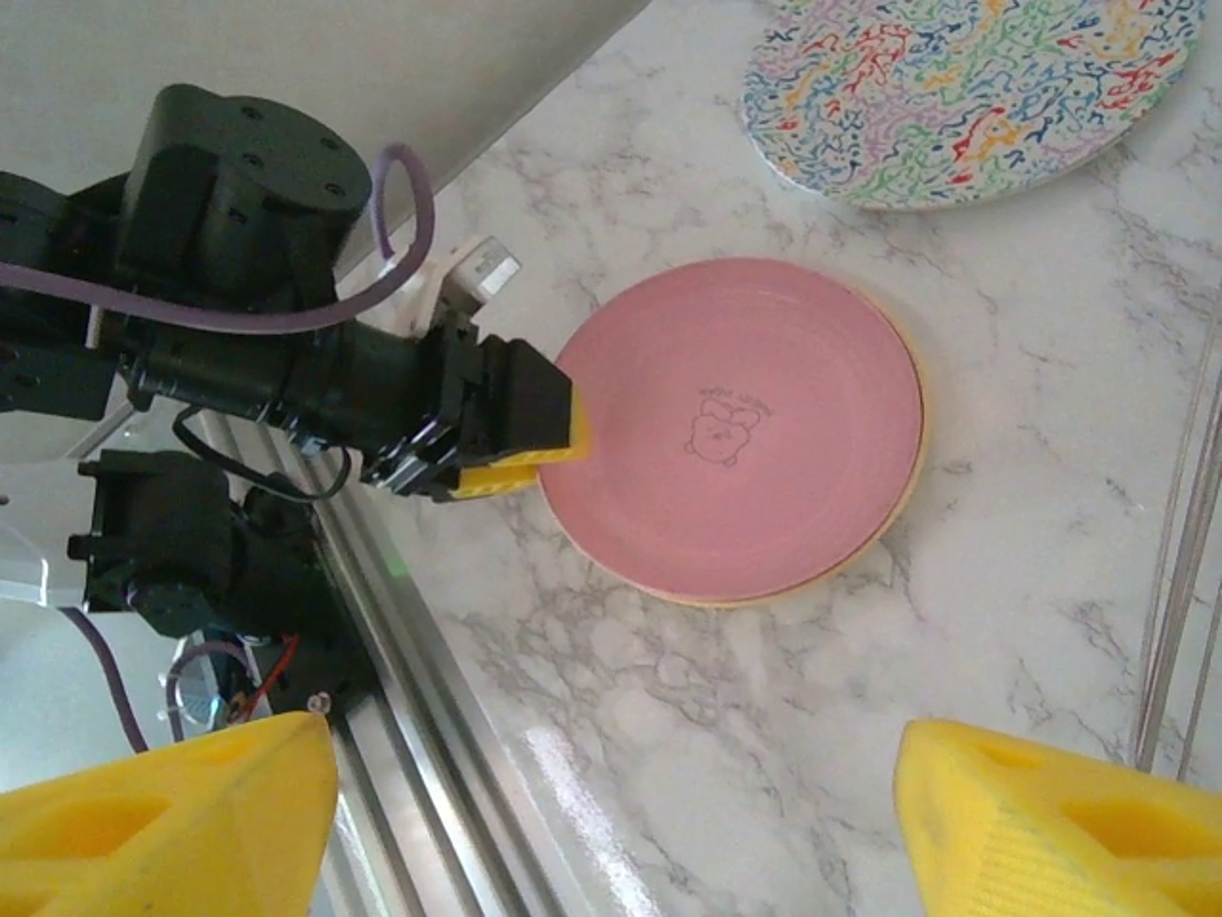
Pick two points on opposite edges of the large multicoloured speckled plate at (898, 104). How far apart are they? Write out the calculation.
Real size ≈ 23.0 cm
Edges: (745, 105), (1154, 105)
Apparent size = 1154 - 745 = 409 px
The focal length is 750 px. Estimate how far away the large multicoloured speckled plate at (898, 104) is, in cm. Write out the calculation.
Distance from the camera = focal length · real size / apparent size = 750 · 23.0 / 409 = 42.2 cm
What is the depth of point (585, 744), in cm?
38.8
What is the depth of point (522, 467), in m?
0.405
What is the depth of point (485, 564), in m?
0.458
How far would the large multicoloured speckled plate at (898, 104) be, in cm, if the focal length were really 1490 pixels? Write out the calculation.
Distance from the camera = focal length · real size / apparent size = 1490 · 23.0 / 409 = 83.8 cm
